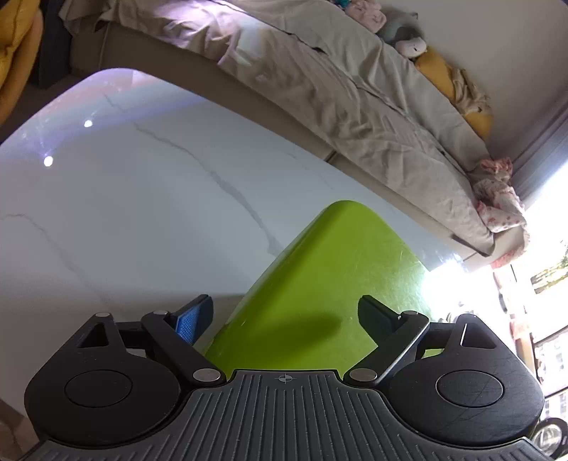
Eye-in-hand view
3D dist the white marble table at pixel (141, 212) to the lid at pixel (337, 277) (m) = 0.253
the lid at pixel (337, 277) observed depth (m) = 0.157
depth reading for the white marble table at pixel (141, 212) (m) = 0.293
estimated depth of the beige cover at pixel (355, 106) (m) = 0.895
